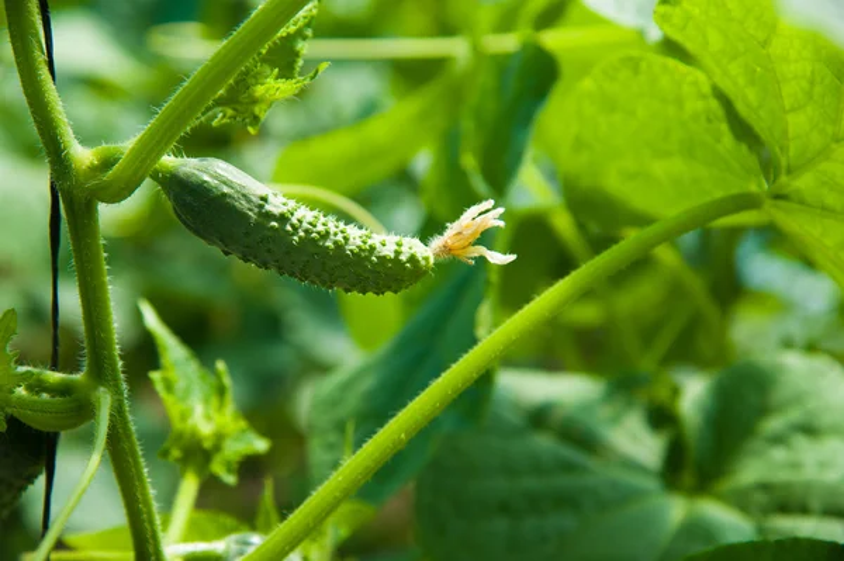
depth of the green cucumber located at (310,231)
A. 185mm B. 83mm C. 124mm D. 278mm
Answer:
D. 278mm
how much farther is the large blurred leaf located at (395,388) compared to the small young leaf located at (199,409)
A. 41mm B. 81mm C. 57mm
Answer:
C. 57mm
For the hairy stem located at (183,505) and the yellow flower, which is farther from the camera?
A. the yellow flower B. the hairy stem
Answer:
B. the hairy stem
At what distance from the camera does point (381,272) appear?
A. 277mm B. 155mm C. 878mm D. 493mm
Answer:
A. 277mm
Point (813,148) — depth?
A. 214mm B. 143mm C. 319mm D. 476mm
Answer:
C. 319mm
How far into the scene is point (549,407), counting from the camera?
A. 914mm B. 455mm
Answer:
B. 455mm
